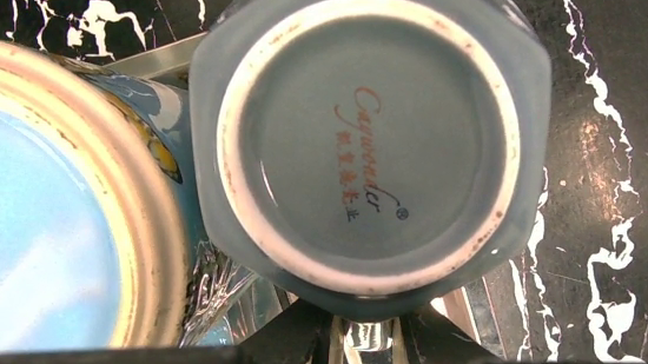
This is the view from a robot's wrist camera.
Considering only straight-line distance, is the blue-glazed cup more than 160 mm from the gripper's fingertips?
no
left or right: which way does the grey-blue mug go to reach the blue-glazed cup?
left
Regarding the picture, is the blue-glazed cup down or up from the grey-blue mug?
down
